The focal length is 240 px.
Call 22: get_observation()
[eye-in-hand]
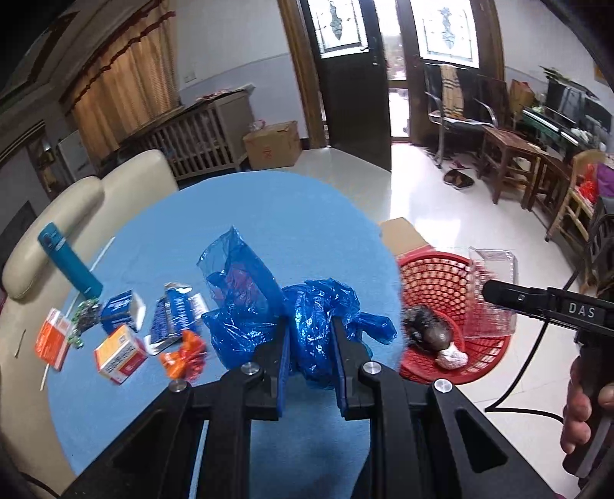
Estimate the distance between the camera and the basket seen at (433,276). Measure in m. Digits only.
0.4
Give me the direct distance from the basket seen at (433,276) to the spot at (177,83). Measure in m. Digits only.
3.2
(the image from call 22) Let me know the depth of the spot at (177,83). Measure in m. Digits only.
1.9
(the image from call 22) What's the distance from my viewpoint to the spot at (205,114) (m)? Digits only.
1.6
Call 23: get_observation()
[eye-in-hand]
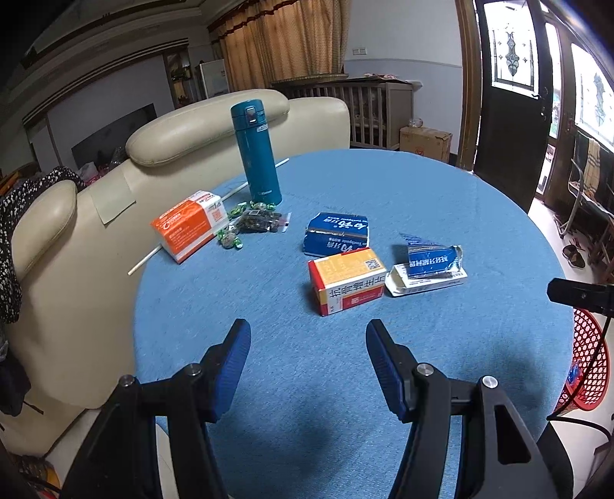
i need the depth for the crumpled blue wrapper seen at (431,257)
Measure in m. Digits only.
0.3
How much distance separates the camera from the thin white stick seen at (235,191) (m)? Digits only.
0.6
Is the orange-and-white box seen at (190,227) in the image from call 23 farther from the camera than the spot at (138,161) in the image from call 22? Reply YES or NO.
NO
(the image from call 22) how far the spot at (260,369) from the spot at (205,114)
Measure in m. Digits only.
2.2
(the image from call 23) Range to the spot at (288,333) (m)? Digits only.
0.3
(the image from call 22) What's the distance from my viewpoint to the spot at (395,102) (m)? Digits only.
2.1
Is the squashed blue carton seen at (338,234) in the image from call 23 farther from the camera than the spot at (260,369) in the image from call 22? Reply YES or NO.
YES
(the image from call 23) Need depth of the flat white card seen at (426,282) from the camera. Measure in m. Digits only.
0.3
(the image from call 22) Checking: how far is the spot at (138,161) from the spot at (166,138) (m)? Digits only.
1.5
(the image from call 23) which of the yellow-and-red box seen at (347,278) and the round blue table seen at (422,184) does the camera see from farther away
round blue table
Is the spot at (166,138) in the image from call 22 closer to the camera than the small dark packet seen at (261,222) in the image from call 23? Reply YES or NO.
NO
